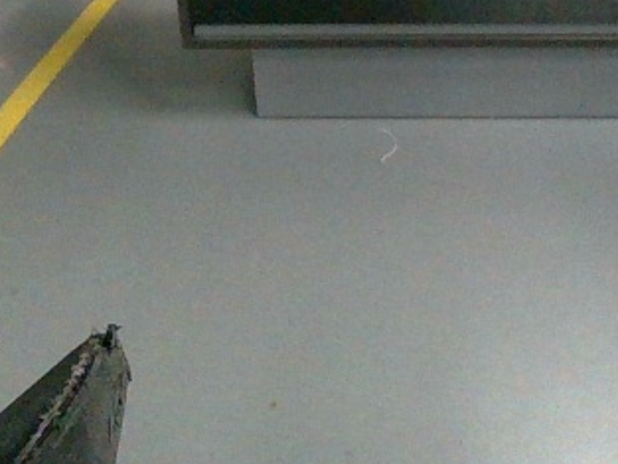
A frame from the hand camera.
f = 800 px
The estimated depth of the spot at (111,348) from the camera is 10.2 cm.
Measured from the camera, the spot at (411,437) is 82.5 cm away.
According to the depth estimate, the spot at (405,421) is 84.3 cm from the camera.
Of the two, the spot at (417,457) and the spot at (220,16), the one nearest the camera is the spot at (417,457).
